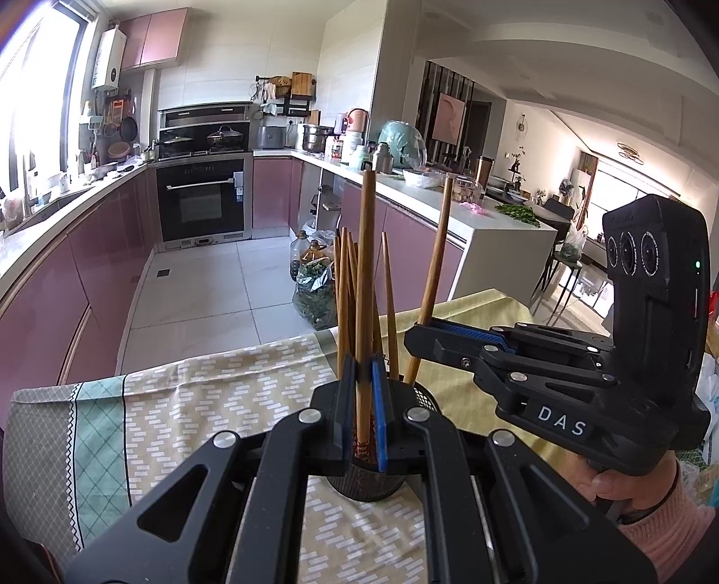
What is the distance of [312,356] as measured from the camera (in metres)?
0.348

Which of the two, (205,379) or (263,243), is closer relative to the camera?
(205,379)

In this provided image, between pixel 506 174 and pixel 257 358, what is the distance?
5.096 meters

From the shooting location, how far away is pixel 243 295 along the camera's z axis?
5.405 feet

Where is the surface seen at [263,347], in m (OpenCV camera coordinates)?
(-0.127, 0.074, 0.340)

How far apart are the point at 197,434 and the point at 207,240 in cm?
231.1

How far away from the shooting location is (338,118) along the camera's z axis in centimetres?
174.2

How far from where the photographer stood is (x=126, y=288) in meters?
1.194

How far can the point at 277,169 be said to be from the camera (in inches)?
82.77

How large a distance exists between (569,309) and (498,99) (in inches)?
137.99

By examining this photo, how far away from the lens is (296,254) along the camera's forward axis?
176.5 cm

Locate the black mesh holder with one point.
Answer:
[365, 483]

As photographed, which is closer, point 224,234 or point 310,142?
point 310,142

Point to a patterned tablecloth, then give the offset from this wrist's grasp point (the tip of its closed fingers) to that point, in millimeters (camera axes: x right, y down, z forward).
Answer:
(216, 404), offset (-161, 92, 128)

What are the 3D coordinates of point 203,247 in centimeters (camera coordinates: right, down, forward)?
(-137.7, -38.0, 211.5)

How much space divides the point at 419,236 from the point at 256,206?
5.893 ft

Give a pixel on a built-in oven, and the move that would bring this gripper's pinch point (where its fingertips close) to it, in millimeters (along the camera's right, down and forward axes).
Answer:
(202, 202), offset (-1311, -763, 1809)

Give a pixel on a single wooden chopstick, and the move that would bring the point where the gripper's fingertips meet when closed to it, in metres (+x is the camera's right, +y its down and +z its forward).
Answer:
(365, 279), offset (0.002, -0.039, -0.019)

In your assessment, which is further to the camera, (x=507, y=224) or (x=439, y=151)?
(x=439, y=151)

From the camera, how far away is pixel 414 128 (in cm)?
151.1

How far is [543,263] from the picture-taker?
40.28 inches
